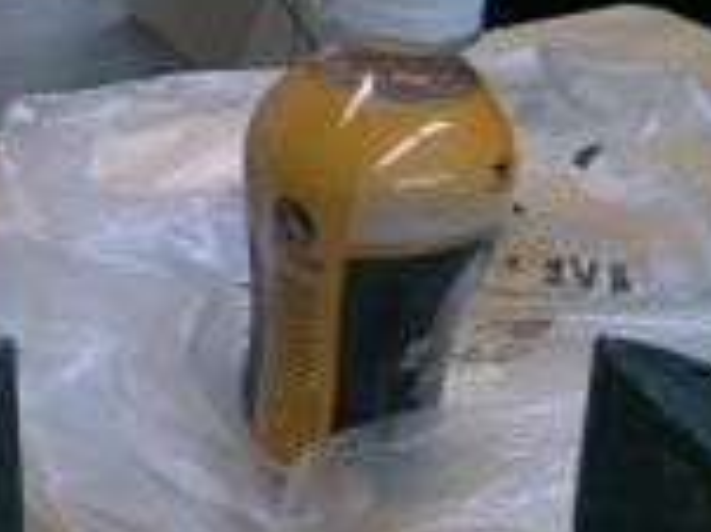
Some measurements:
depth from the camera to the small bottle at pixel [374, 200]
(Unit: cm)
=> 20.9 cm
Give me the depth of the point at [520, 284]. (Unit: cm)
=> 39.5 cm
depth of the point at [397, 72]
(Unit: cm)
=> 21.0 cm
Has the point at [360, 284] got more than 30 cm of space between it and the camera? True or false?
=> false
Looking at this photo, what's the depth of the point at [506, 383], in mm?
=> 218 mm
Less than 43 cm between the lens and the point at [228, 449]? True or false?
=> true
